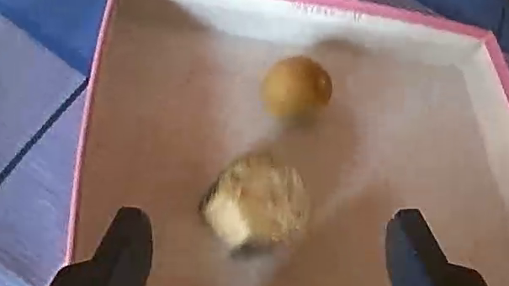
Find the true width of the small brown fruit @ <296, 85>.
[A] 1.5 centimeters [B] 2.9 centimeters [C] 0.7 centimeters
B
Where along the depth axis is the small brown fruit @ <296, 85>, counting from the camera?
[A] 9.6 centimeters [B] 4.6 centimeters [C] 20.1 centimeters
C
